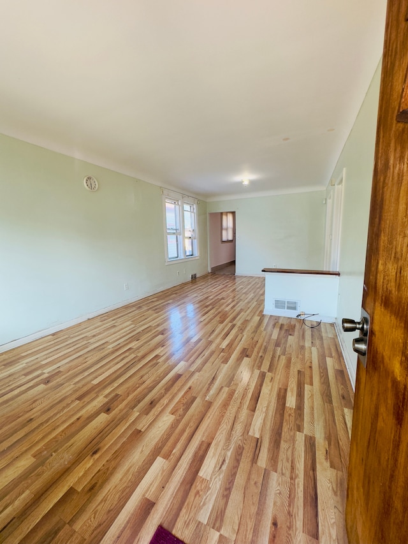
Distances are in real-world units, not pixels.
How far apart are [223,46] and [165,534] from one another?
2.81 meters

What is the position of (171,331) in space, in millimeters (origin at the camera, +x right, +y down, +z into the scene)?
(-463, 836, 2971)

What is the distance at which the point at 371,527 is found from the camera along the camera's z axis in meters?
0.59

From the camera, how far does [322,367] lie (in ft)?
6.79

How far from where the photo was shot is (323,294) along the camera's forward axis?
3082 millimetres

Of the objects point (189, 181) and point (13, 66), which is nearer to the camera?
point (13, 66)

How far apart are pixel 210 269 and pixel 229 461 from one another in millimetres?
6414

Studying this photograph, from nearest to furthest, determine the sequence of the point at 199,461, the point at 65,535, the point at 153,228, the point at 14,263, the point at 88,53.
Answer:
the point at 65,535
the point at 199,461
the point at 88,53
the point at 14,263
the point at 153,228

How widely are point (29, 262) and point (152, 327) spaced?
180 cm

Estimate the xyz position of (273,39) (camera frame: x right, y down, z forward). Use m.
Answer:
(0.48, -1.60, 1.44)

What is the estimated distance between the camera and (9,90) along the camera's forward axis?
1871mm

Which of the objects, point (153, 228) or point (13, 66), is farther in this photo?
point (153, 228)

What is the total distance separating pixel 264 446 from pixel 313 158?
4151 millimetres

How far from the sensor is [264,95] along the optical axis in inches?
78.5

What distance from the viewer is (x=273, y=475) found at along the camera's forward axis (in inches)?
45.0

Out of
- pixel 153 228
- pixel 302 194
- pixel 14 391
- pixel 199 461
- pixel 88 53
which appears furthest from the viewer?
pixel 302 194

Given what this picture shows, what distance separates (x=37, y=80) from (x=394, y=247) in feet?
8.91

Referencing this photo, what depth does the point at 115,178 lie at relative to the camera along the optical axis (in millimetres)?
3838

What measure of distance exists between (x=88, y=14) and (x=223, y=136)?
1.83 m

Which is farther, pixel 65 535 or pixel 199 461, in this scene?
pixel 199 461

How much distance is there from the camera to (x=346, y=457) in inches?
48.0

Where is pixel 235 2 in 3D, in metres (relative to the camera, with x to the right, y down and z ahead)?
(0.18, -1.54, 1.20)

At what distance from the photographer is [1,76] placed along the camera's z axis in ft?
5.60
